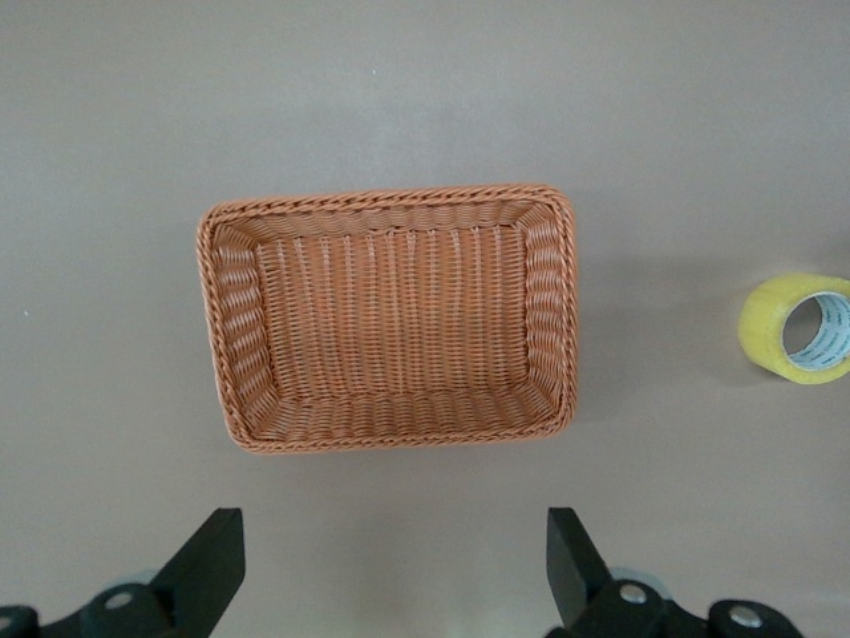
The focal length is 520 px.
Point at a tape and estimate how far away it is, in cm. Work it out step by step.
Pixel: (763, 319)
Edge pixels: (793, 274), (793, 382)
Size in the image = 382 - 274 = 108 px
Physical size: about 11.0 cm
Distance = focal length * physical size / size in the image = 520 * 11.0 / 108 = 53.0 cm
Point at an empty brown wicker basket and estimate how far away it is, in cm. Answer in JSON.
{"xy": [385, 439], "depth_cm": 50.6}
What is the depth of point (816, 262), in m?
0.54
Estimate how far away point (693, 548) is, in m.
0.60
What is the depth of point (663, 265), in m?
0.54
